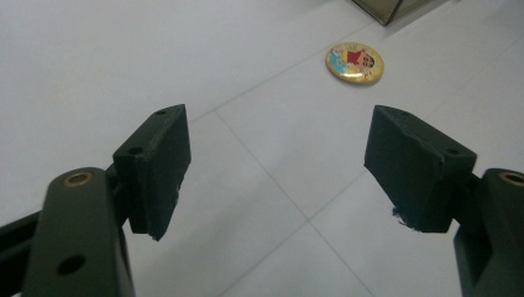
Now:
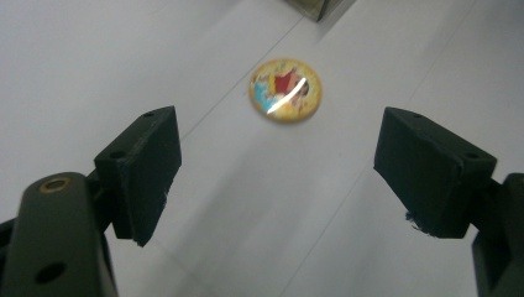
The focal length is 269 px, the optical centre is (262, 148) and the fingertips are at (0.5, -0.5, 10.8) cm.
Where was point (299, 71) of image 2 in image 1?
[368, 51]
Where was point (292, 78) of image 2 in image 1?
[361, 55]
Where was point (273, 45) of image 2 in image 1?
[348, 34]
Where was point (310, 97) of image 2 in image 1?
[375, 69]
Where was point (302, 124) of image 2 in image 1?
[365, 88]
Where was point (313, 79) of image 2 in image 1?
[378, 58]
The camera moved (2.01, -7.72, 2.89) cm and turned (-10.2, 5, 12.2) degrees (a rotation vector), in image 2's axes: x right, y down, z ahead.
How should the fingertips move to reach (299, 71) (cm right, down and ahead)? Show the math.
Same point in image 1: (368, 51)
Lens distortion: small
Corrected for the turn = (368, 51) rotated by (10.2, -5, -12.2) degrees = (321, -23)
Disparity in y = -23 − 71 = -94 px
Pixels from centre = -23 − 148 = -171 px
Depth = (focal length × move down − pixels from centre × move ahead) ÷ disparity = (269 × (-7.72) − (-171) × 2.89) ÷ (-94) = (-2076.68 − (-494.19)) ÷ (-94) = -1582.49 ÷ (-94) = 16.8 cm
Right of the camera = (x − centre x) × depth ÷ focal length = (299 − 262) × 16.8 ÷ 269 = 2.3 cm
Down from the camera = (y − centre y) × depth ÷ focal length = (71 − 148) × 16.8 ÷ 269 = -4.8 cm
Offset = (right, down, depth) − fingertips = (2.3, -4.8, 16.8) − (0.5, -0.5, 10.8) = (1.8, -4.3, 6.0) cm
Between the fingers? no
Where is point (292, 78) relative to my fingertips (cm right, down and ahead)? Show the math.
Same point in image 1: (361, 55)
Lens distortion: small
Corrected for the turn = (361, 55) rotated by (10.2, -5, -12.2) degrees = (314, -17)
Disparity in y = -17 − 78 = -95 px
Pixels from centre = -17 − 148 = -165 px
Depth = (focal length × move down − pixels from centre × move ahead) ÷ disparity = (269 × (-7.72) − (-165) × 2.89) ÷ (-95) = (-2076.68 − (-476.85)) ÷ (-95) = -1599.83 ÷ (-95) = 16.8 cm
Right of the camera = (x − centre x) × depth ÷ focal length = (292 − 262) × 16.8 ÷ 269 = 1.9 cm
Down from the camera = (y − centre y) × depth ÷ focal length = (78 − 148) × 16.8 ÷ 269 = -4.4 cm
Offset = (right, down, depth) − fingertips = (1.9, -4.4, 16.8) − (0.5, -0.5, 10.8) = (1.4, -3.9, 6.0) cm
Between the fingers? no
